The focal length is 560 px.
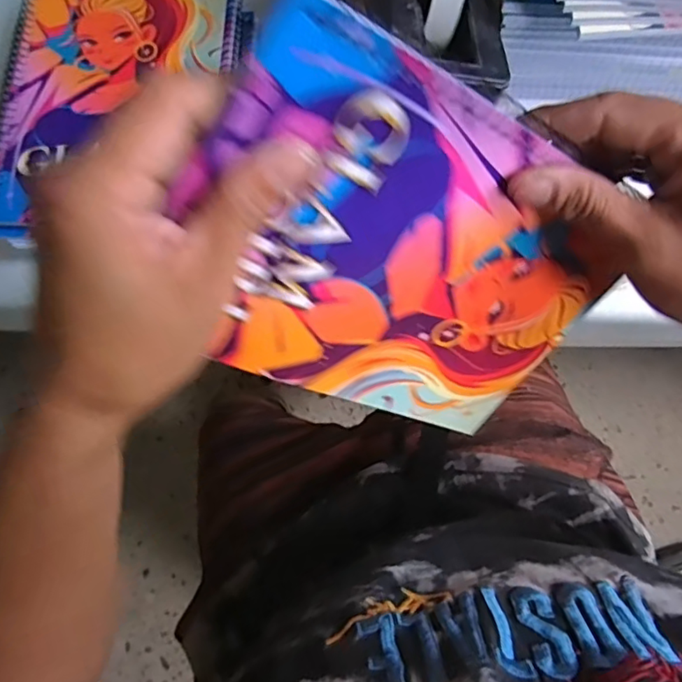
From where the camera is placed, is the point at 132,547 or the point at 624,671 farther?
the point at 132,547

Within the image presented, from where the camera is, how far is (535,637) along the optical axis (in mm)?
242

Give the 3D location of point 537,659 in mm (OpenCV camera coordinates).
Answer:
(81, 130, 233)

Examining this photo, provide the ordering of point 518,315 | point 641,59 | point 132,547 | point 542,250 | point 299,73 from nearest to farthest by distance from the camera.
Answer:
point 299,73
point 542,250
point 518,315
point 641,59
point 132,547

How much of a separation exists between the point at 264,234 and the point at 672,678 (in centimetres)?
22.5

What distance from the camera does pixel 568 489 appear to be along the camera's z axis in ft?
1.407

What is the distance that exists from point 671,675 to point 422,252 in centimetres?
18.7

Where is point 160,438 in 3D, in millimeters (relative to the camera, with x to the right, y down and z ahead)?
(-385, 207, 1238)

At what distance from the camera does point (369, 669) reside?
0.782 feet

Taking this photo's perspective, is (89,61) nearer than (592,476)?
Yes

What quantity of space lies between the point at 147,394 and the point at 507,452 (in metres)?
0.341

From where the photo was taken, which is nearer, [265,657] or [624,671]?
[624,671]

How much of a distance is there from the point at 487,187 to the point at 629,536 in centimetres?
34.3

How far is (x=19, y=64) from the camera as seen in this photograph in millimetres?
405

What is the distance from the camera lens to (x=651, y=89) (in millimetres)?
385

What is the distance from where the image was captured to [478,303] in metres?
0.248

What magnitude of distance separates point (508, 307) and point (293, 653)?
0.185 meters

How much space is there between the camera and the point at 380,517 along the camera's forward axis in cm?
42.3

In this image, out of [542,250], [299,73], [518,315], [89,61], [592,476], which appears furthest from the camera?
[592,476]

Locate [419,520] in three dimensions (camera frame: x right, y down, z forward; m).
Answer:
(0.058, 0.131, 0.417)

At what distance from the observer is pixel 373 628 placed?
0.850ft

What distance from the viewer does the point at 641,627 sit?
24.2 cm

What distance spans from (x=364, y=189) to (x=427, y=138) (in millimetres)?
28
